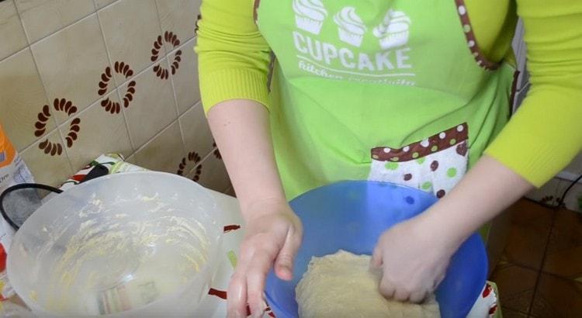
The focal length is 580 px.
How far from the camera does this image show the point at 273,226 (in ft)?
1.83

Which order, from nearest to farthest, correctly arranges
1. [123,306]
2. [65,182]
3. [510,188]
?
[510,188]
[123,306]
[65,182]

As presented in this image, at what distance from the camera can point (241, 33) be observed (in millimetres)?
697

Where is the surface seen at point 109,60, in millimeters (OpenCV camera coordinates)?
(-293, -159, 942)

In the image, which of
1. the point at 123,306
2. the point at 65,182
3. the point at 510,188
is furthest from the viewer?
the point at 65,182

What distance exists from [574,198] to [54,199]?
1.55m

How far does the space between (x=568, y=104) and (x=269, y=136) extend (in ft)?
1.01

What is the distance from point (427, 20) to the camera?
1.86ft

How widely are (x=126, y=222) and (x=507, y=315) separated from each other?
1105 millimetres

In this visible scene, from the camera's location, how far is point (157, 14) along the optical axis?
3.30 feet

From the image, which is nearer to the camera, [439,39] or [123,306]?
[439,39]

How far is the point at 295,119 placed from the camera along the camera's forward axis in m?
0.77

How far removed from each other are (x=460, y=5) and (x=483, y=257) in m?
0.25

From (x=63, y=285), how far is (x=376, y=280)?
1.28 feet

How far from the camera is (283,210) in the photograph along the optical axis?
59 centimetres

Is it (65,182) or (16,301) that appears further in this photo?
(65,182)

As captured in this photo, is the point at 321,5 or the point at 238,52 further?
the point at 238,52

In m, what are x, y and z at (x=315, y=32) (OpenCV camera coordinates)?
(0.03, -0.13, 0.61)

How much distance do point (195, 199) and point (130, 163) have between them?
1.02 ft

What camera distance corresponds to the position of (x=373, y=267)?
2.11ft

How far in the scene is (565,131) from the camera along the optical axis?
524 mm

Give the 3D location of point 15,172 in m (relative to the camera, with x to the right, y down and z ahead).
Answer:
(-0.36, 0.02, 0.77)

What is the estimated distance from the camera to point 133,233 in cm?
80
